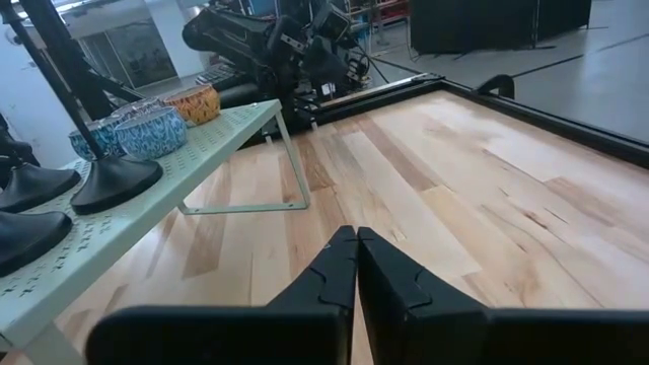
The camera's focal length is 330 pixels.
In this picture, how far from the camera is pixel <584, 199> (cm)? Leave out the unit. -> 33.6
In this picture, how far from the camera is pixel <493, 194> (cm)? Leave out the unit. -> 38.0
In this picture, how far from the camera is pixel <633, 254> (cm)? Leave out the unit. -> 26.8
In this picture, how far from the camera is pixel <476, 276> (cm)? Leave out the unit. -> 28.9
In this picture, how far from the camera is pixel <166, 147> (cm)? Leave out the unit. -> 31.3
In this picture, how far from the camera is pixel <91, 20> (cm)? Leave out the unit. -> 420.4
